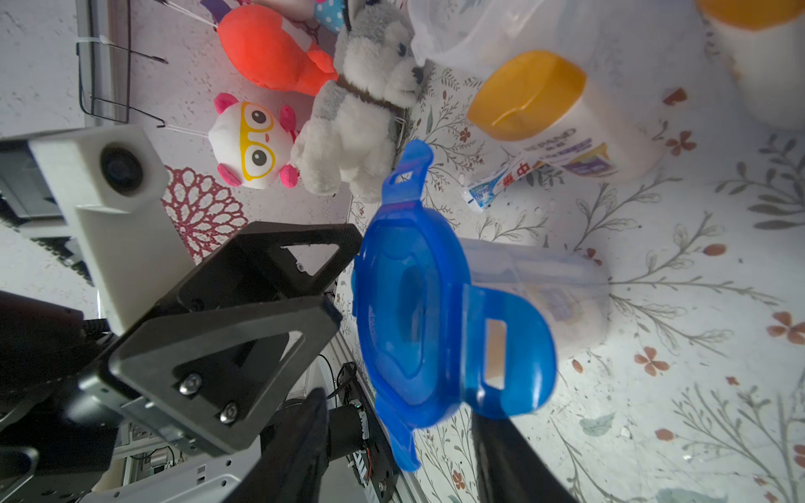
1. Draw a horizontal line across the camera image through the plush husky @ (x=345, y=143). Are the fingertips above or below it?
The fingertips appear below the plush husky @ (x=345, y=143) in the camera image.
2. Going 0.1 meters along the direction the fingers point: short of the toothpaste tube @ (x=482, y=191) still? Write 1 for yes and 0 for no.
1
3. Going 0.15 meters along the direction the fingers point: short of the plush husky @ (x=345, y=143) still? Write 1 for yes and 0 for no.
1
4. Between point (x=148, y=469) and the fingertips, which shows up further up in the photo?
In the photo, the fingertips appear further up.
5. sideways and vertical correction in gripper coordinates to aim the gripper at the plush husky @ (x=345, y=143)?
You'd move 7.4 centimeters left and 3.5 centimeters up.
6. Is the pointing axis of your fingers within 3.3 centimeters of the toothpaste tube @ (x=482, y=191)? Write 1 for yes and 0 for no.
0
